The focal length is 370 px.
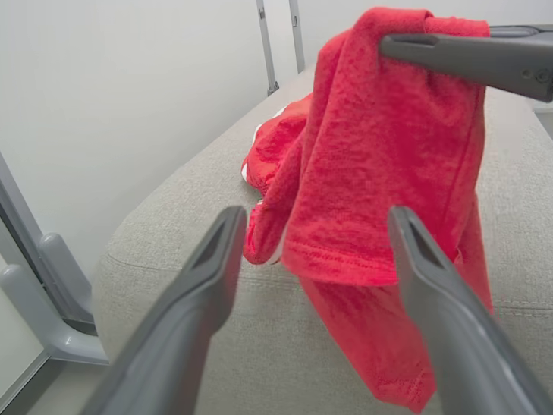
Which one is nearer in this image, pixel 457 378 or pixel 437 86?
pixel 457 378

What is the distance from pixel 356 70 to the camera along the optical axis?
17.6 centimetres

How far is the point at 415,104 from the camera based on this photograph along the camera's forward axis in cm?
17.0

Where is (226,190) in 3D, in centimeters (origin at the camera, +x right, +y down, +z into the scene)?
(-5.6, -2.1, 43.8)

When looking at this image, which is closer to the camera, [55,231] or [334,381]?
[334,381]

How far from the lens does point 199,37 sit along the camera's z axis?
40.05 inches

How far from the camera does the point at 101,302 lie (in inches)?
16.75

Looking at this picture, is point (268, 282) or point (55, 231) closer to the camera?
point (268, 282)

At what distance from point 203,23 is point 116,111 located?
0.421 meters

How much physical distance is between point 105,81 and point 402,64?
720 millimetres

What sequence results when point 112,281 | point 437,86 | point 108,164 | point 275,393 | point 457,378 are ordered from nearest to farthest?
point 457,378 → point 437,86 → point 275,393 → point 112,281 → point 108,164

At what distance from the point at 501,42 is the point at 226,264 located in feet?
0.453

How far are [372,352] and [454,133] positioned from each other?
0.455ft

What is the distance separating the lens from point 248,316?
1.104 feet

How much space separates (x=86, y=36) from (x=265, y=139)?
51.6 cm

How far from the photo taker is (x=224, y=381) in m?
0.376

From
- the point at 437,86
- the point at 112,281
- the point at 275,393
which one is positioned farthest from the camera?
the point at 112,281

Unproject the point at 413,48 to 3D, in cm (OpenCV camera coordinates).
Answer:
(6.2, -7.3, 15.9)

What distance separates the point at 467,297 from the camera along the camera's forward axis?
66 millimetres

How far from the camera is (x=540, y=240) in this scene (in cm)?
28.0

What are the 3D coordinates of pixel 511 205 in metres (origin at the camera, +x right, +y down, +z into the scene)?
(0.216, -0.001, 0.314)

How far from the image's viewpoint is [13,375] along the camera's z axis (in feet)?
2.033

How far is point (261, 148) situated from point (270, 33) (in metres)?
1.202
